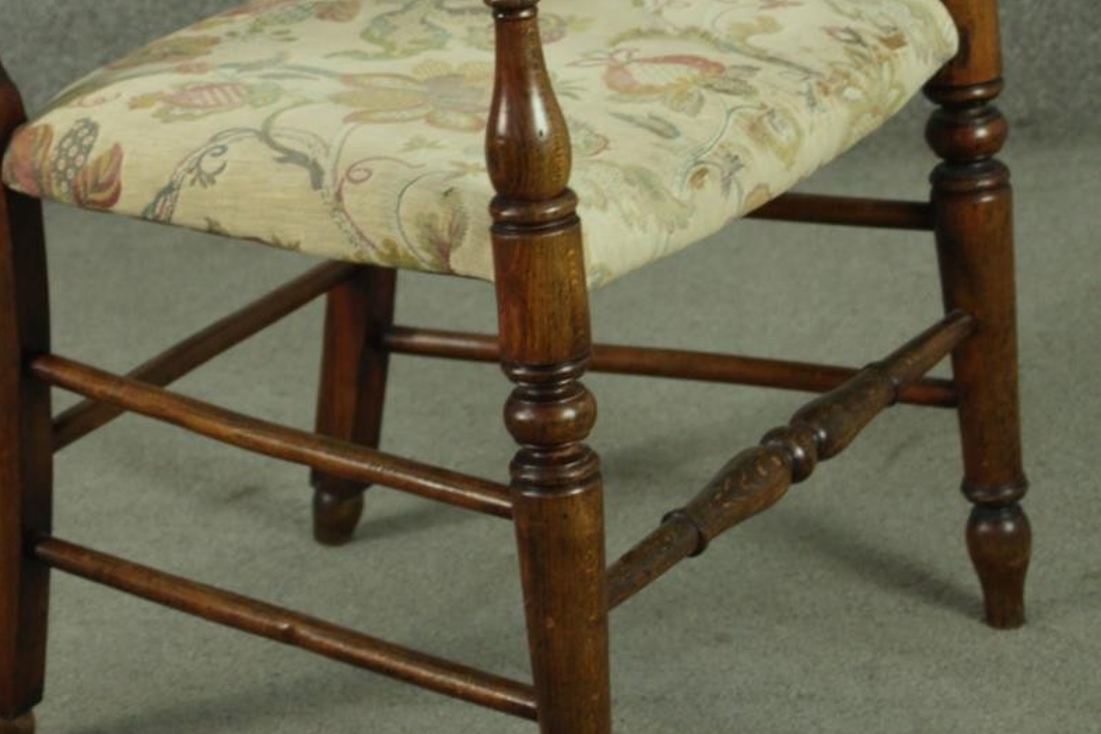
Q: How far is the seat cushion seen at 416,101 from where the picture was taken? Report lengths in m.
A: 2.46
